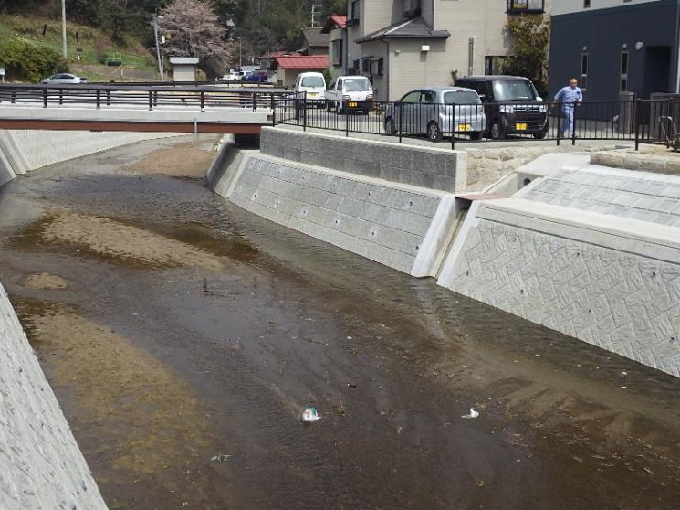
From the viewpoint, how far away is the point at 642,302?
13.5m

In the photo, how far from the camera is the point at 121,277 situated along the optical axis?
62.7 ft

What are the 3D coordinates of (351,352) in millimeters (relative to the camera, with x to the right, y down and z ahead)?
(184, 1630, 14231)

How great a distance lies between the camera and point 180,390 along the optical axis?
12.3 meters

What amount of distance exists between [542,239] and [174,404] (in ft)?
25.7

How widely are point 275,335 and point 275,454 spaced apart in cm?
481

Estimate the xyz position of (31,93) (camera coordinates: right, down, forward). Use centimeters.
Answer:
(-1313, -685, 3409)

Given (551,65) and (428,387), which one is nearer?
(428,387)

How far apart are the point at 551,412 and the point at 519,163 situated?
9522 millimetres

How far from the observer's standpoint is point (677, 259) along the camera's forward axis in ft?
42.8

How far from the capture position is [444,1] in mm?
43468

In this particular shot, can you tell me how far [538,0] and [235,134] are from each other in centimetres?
1960

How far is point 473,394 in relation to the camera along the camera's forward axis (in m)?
12.5

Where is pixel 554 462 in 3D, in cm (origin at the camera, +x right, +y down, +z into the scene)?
(254, 246, 1043)

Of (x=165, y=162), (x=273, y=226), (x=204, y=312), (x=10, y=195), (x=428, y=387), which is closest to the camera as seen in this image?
(x=428, y=387)

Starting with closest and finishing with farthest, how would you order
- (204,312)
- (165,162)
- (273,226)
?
1. (204,312)
2. (273,226)
3. (165,162)

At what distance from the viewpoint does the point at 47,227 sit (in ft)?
81.3

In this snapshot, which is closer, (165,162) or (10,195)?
(10,195)

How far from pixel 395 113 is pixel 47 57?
158 feet

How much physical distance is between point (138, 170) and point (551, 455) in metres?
32.4

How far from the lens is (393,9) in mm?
49017

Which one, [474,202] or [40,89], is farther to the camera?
[40,89]

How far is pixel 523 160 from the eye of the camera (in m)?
20.3
